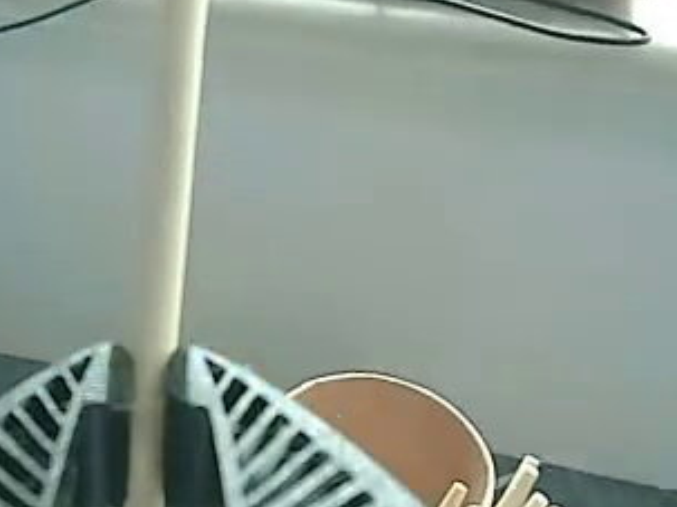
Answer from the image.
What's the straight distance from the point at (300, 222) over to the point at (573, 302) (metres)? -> 0.139 m
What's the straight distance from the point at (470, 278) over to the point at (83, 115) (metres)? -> 0.213 m
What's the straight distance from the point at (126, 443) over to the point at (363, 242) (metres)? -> 0.403 m
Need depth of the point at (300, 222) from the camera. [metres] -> 0.521 m
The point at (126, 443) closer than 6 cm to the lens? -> nope
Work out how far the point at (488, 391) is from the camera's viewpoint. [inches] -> 22.2 in
